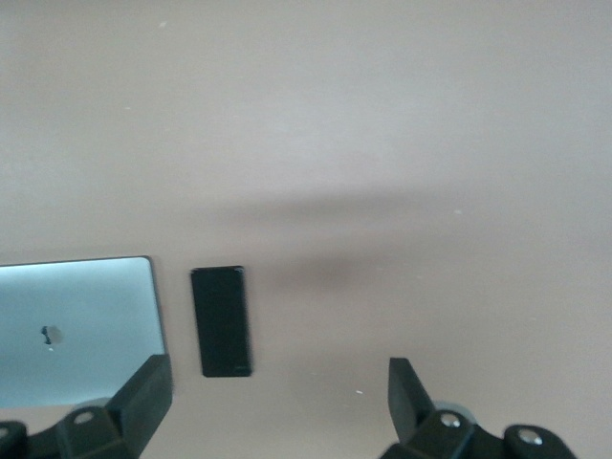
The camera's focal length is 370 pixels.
Query: How far away is the black phone from the hand's fingertips? (Unit: cm)
Result: About 35.6 cm.
